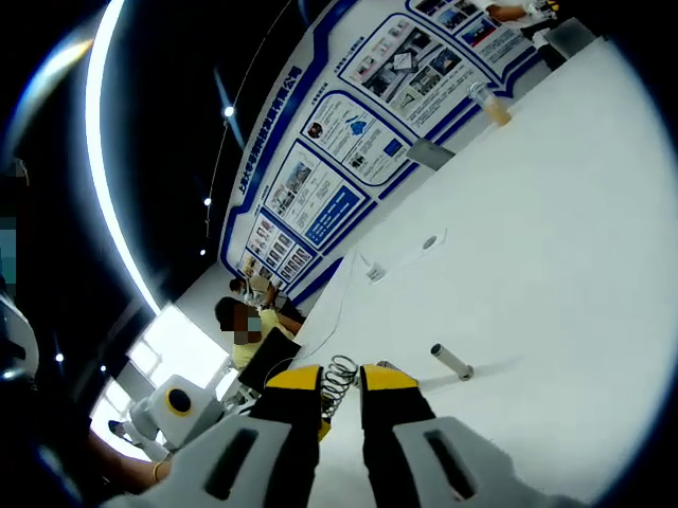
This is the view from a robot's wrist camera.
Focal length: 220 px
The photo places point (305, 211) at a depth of 284 cm.
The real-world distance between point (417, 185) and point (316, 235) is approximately 154 cm.
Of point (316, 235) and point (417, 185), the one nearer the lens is point (417, 185).
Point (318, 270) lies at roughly 352 cm from the camera.
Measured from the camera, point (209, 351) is 379 cm away.
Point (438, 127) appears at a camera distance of 161 cm.
